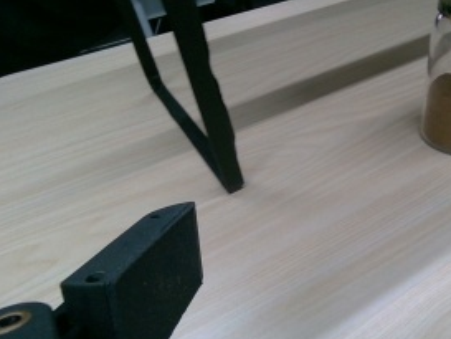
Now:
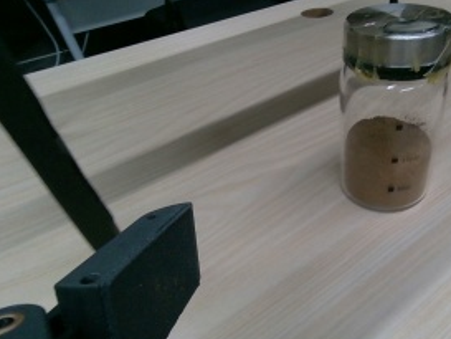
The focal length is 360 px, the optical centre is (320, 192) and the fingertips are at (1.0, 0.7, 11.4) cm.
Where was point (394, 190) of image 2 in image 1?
out of view
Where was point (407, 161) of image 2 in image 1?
out of view
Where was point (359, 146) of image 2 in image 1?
[441, 93]
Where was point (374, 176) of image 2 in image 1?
out of view
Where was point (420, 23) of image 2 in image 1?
out of view
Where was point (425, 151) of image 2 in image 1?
out of view
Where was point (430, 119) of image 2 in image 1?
out of view
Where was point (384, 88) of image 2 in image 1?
out of view
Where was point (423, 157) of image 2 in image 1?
out of view
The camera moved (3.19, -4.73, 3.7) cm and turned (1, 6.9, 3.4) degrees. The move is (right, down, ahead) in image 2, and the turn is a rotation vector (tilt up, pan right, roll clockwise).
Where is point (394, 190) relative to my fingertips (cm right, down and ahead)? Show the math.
In image 1: out of view, so can't triangulate
Depth ≈ 27.4 cm
Right of the camera = (x - centre x) × depth / focal length = (394 - 320) × 27.4 / 360 = 5.6 cm
Down from the camera = (y - centre y) × depth / focal length = (190 - 192) × 27.4 / 360 = -0.2 cm
From the fingertips = (right, down, depth) - fingertips = (5.6, -0.2, 27.4) - (1.0, 0.7, 11.4) = (4.6, -0.9, 16.0) cm
Between the fingers? no
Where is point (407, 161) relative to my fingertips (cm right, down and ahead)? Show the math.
In image 1: out of view, so can't triangulate
Depth ≈ 26.2 cm
Right of the camera = (x - centre x) × depth / focal length = (407 - 320) × 26.2 / 360 = 6.3 cm
Down from the camera = (y - centre y) × depth / focal length = (161 - 192) × 26.2 / 360 = -2.3 cm
From the fingertips = (right, down, depth) - fingertips = (6.3, -2.3, 26.2) - (1.0, 0.7, 11.4) = (5.3, -3.0, 14.8) cm
Between the fingers? no
